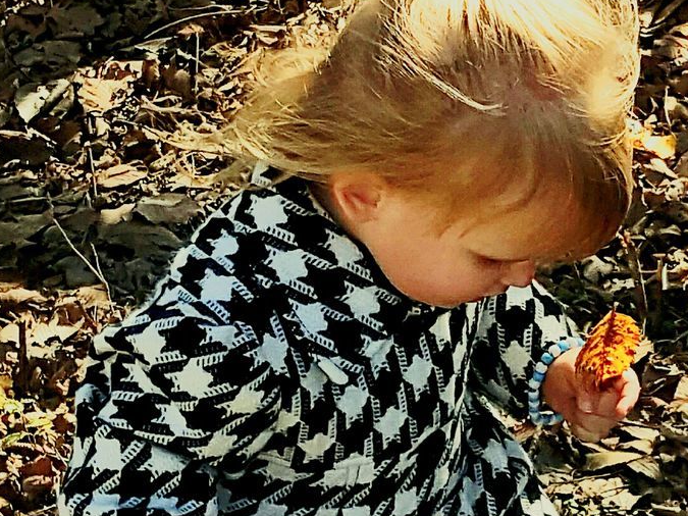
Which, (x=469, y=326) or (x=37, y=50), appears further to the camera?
(x=37, y=50)

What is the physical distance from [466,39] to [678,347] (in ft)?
4.86

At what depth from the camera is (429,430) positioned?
2.00 m

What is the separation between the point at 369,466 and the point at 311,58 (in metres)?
0.56

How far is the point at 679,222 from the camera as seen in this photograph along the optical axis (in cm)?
322

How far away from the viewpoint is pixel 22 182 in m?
3.52

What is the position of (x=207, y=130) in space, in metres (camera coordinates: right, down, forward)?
(-0.34, -0.32, 3.63)

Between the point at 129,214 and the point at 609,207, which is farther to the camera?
the point at 129,214

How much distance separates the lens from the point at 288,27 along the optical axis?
154 inches

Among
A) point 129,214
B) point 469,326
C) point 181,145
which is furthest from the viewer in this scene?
point 129,214

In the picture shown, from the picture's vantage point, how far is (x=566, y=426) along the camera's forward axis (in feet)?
9.39

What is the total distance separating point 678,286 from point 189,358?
5.24 ft

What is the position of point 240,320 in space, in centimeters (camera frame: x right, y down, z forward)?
(-13, 8, 181)

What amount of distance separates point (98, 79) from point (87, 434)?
2110mm

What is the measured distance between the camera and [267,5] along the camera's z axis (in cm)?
402

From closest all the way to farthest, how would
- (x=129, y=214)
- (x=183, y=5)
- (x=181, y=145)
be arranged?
1. (x=181, y=145)
2. (x=129, y=214)
3. (x=183, y=5)

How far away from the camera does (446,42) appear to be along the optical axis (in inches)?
64.8

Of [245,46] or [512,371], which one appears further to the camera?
[245,46]

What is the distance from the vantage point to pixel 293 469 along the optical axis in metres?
1.92

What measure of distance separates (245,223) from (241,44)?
2093 millimetres

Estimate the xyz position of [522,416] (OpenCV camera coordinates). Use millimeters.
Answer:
(277, 246, 2235)

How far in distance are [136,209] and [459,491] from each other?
4.76 feet

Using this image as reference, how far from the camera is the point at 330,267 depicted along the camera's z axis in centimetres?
186
